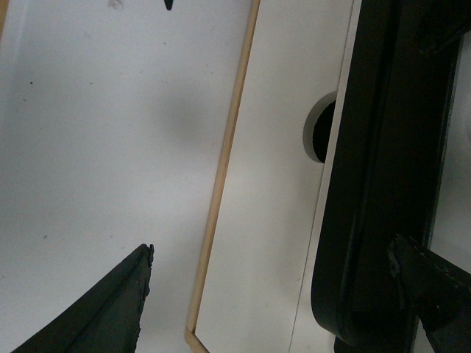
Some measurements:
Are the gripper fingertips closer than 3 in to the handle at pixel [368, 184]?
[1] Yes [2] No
1

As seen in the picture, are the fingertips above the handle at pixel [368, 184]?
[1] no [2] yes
1

